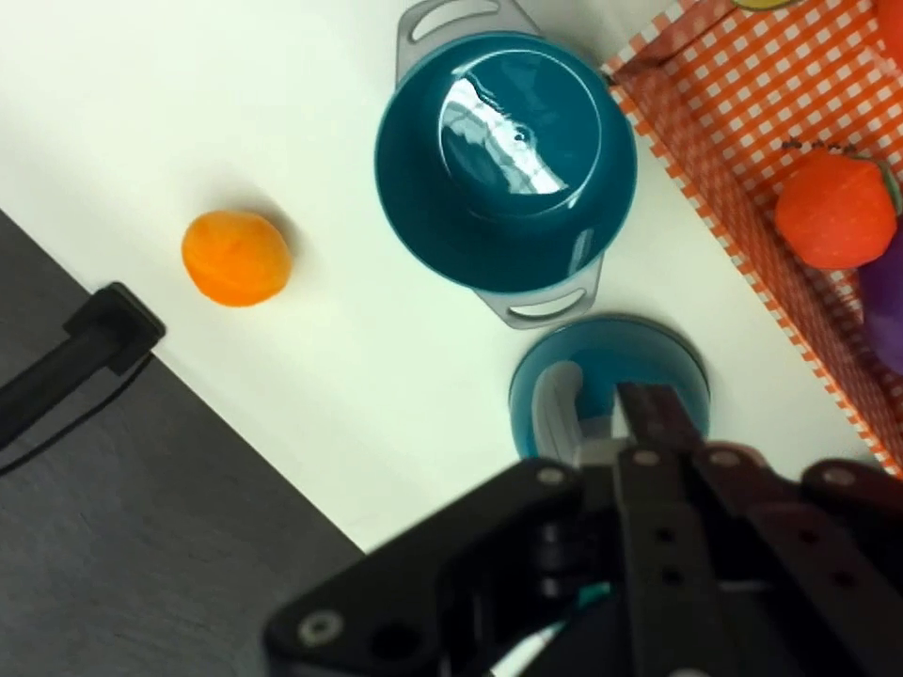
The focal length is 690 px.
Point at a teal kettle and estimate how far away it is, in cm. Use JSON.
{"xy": [610, 352], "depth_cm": 38.4}
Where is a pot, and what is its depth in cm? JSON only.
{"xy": [422, 221], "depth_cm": 33.6}
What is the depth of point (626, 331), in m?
0.395
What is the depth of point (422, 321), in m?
0.423
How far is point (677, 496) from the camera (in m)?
0.113
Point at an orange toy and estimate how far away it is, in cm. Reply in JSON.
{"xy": [236, 259], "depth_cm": 37.2}
